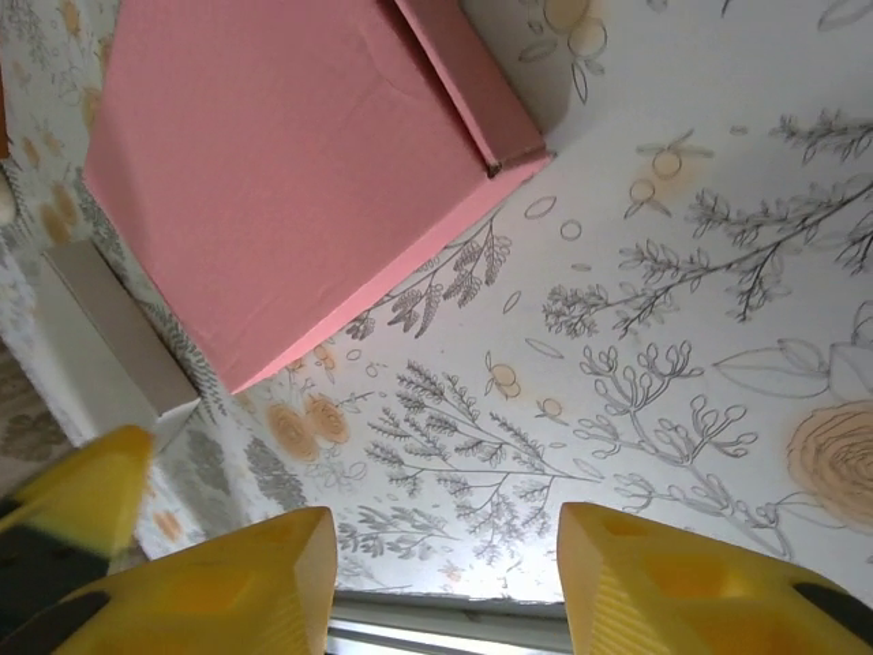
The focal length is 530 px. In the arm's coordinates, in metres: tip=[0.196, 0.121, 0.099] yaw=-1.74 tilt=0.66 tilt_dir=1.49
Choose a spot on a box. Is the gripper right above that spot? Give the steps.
Box: pixel (292, 150)
Going straight down, the gripper lands at: (629, 329)
Offset right in the picture ≈ -0.100 m
Offset up in the picture ≈ 0.047 m
Picture right, in the arm's axes = (cos(yaw), sin(yaw)) = (cos(-1.74), sin(-1.74)) = (-0.168, -0.986)
Picture up, in the arm's axes = (-sin(yaw), cos(yaw)) = (0.986, -0.168)
Move = offset right × picture right + offset up × picture up = -0.100 × (-0.168, -0.986) + 0.047 × (0.986, -0.168) = (0.063, 0.091) m
Target = tip + move = (0.196, 0.121) + (0.063, 0.091) = (0.259, 0.212) m
Distance to move = √(0.063² + 0.091²) = 0.111 m
Lined up (within 0.02 m)? 0.111 ≥ 0.02, so no
